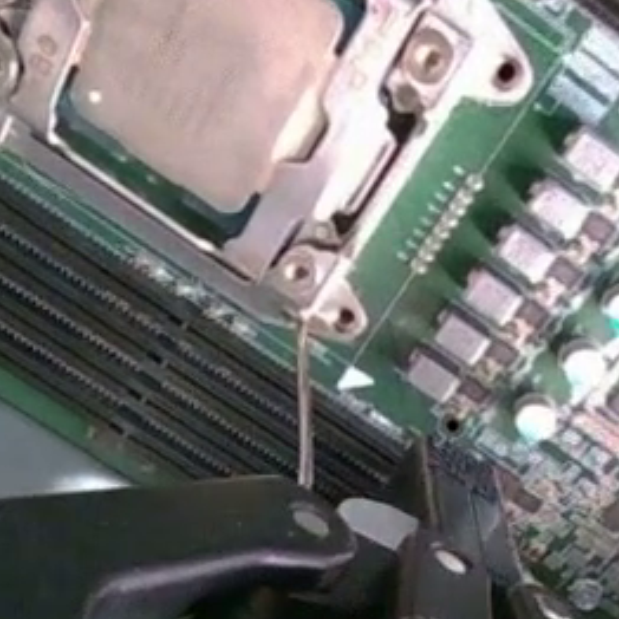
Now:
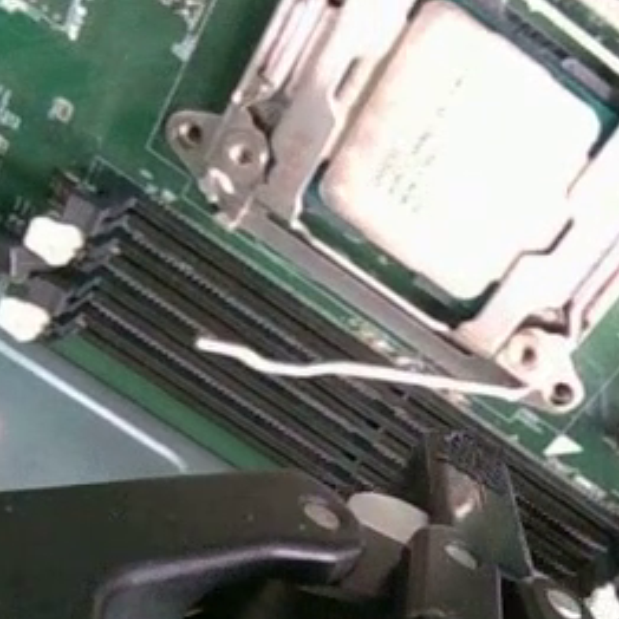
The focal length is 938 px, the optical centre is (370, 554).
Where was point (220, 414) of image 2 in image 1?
[3, 354]
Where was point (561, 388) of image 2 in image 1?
[345, 314]
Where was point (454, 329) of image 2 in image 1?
[222, 248]
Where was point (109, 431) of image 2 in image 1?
out of view
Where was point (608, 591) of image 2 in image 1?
hidden
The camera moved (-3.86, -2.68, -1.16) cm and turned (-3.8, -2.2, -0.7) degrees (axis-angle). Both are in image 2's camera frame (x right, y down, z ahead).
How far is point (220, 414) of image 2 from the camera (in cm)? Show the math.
Match in image 1: (3, 354)
Lens distortion: small
With the camera's turn undone = (3, 354) rotated by (3.8, 2.2, 0.7) degrees = (41, 287)
Disparity in x = 41 − 220 = -179 px
Pixels from centre = 41 − 370 = -329 px
Depth = (focal length × move right − pixels from centre × move ahead) / disparity = (938 × (-3.86) − (-329) × (-1.16)) / (-179) = (-3620.68 − 381.64) / (-179) = -4002.32 / (-179) = 22.4 cm
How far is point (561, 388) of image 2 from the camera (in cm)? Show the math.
Match in image 1: (345, 314)
Lens distortion: small
With the camera's turn undone = (345, 314) rotated by (3.8, 2.2, 0.7) degrees = (384, 246)
Disparity in x = 384 − 561 = -177 px
Pixels from centre = 384 − 370 = 14 px
Depth = (focal length × move right − pixels from centre × move ahead) / disparity = (938 × (-3.86) − 14 × (-1.16)) / (-177) = (-3620.68 − (-16.24)) / (-177) = -3604.44 / (-177) = 20.4 cm
